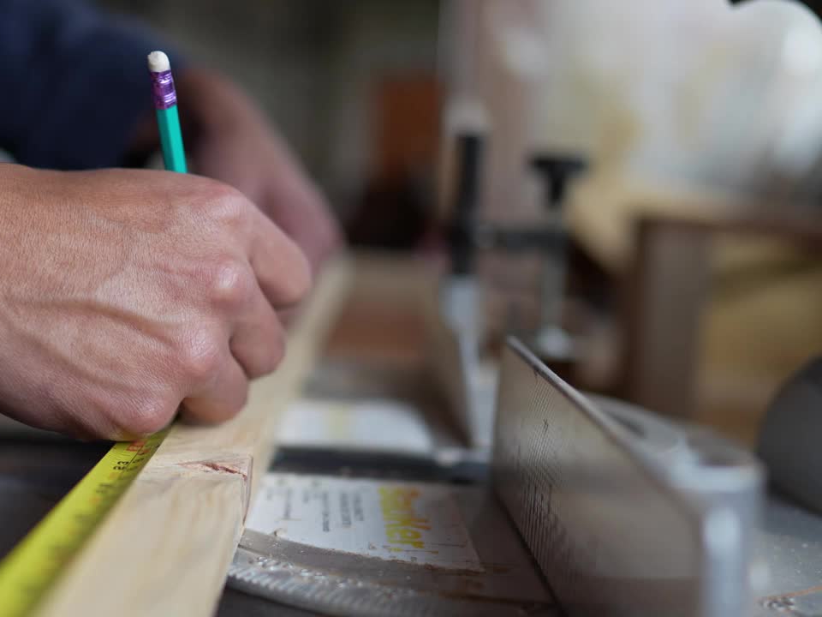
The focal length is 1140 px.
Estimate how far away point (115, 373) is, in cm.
38.2
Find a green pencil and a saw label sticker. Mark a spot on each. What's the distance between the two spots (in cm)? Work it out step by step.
Green pencil: at (167, 112), depth: about 42.8 cm
Saw label sticker: at (367, 518), depth: about 40.2 cm
Offset across the image: about 16.4 cm
Depth offset = 42.8 - 40.2 = 2.6 cm
Distance = sqrt(offset across the image^2 + depth offset^2) = sqrt(16.4^2 + 2.6^2) = 16.6 cm
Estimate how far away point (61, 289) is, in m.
0.370
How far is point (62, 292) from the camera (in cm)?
37.0
